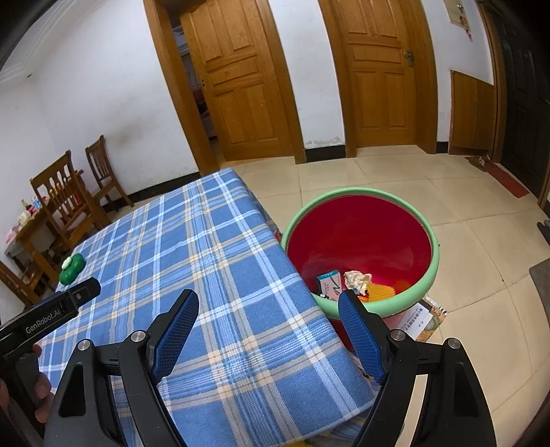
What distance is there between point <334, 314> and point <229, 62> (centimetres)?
about 209.2 centimetres
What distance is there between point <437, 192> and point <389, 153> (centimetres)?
about 69.8 centimetres
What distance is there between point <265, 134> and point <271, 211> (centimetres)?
about 97.6 centimetres
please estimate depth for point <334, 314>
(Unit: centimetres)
about 21.5 centimetres
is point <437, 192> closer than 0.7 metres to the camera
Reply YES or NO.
NO
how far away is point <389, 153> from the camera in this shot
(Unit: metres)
about 1.625 metres
